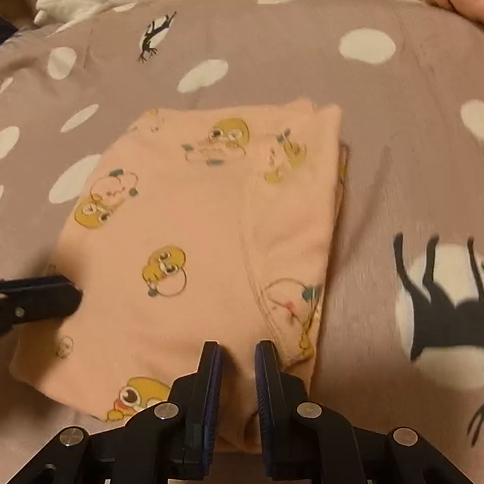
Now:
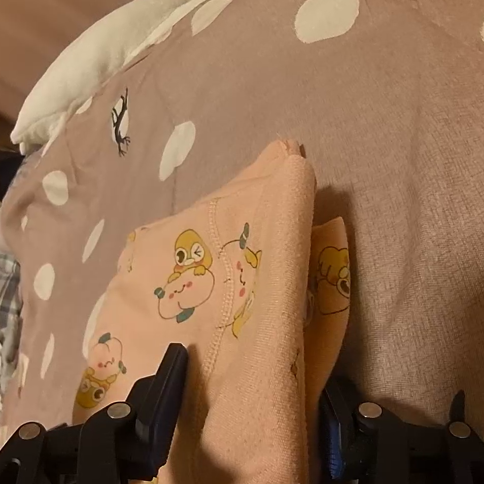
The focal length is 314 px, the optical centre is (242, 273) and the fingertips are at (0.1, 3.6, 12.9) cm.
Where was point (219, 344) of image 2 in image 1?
[252, 184]
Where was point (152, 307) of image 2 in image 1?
[177, 155]
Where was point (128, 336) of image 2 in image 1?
[146, 172]
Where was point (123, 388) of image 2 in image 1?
[132, 212]
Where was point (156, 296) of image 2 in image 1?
[184, 149]
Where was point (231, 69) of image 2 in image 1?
[277, 44]
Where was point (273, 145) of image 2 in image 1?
[305, 101]
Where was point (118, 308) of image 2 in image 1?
[137, 152]
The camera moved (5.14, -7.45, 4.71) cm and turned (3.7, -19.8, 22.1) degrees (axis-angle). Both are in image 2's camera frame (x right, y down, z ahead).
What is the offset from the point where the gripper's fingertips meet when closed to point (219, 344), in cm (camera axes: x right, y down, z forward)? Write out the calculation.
Same point in image 1: (252, 184)
Lens distortion: small
With the camera's turn undone = (252, 184) rotated by (-3.7, 19.8, -22.1) degrees = (329, 183)
Disparity in y = 183 − 344 = -161 px
Pixels from centre = 183 − 273 = -90 px
Depth = (focal length × move down − pixels from centre × move ahead) ÷ disparity = (314 × (-7.45) − (-90) × 4.71) ÷ (-161) = (-2339.3 − (-423.9)) ÷ (-161) = -1915.4 ÷ (-161) = 11.9 cm
Right of the camera = (x − centre x) × depth ÷ focal length = (219 − 242) × 11.9 ÷ 314 = -0.9 cm
Down from the camera = (y − centre y) × depth ÷ focal length = (344 − 273) × 11.9 ÷ 314 = 2.7 cm
From the fingertips = (right, down, depth) − fingertips = (-0.9, 2.7, 11.9) − (0.1, 3.6, 12.9) = (-1.0, -0.9, -1.0) cm
If I closed now, would that point be between the fingertips? maybe
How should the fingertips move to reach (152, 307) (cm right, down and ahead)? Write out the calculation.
Same point in image 1: (177, 155)
Lens distortion: small
With the camera's turn undone = (177, 155) rotated by (-3.7, 19.8, -22.1) degrees = (250, 192)
Disparity in y = 192 − 307 = -115 px
Pixels from centre = 192 − 273 = -81 px
Depth = (focal length × move down − pixels from centre × move ahead) ÷ disparity = (314 × (-7.45) − (-81) × 4.71) ÷ (-115) = (-2339.3 − (-381.51)) ÷ (-115) = -1957.79 ÷ (-115) = 17.0 cm
Right of the camera = (x − centre x) × depth ÷ focal length = (152 − 242) × 17.0 ÷ 314 = -4.9 cm
Down from the camera = (y − centre y) × depth ÷ focal length = (307 − 273) × 17.0 ÷ 314 = 1.8 cm
From the fingertips = (right, down, depth) − fingertips = (-4.9, 1.8, 17.0) − (0.1, 3.6, 12.9) = (-5.0, -1.8, 4.1) cm
If I closed now, would that point be between the fingertips? no
